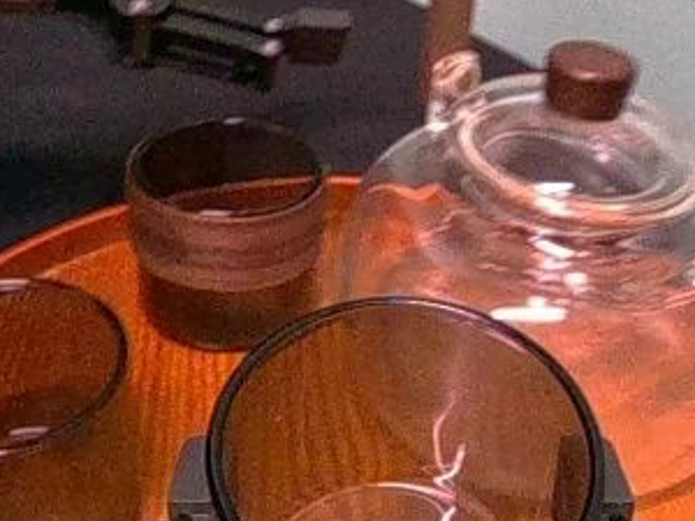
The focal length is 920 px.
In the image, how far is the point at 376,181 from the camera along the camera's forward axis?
303 millimetres

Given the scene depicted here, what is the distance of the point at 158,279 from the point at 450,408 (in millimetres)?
154

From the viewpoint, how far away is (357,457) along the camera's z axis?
0.680 ft

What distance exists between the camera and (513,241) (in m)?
0.27

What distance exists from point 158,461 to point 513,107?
157mm

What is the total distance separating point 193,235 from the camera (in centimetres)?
30.7

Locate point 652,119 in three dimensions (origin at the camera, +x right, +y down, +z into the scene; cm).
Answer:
(9.6, -4.5, 28.4)

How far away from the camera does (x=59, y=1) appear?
1.006 ft

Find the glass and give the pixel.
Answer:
[392,468]

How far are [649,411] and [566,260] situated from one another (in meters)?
0.05

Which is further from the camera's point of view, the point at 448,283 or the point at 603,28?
the point at 603,28

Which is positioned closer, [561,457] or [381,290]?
[561,457]

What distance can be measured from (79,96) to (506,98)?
0.969 ft

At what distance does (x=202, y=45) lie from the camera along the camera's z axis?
11.78 inches

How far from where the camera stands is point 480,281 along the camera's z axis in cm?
26.8

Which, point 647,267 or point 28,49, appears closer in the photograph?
point 647,267

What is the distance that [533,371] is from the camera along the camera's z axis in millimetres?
183

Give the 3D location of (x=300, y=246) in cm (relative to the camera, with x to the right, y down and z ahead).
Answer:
(-1.7, -0.5, 32.2)
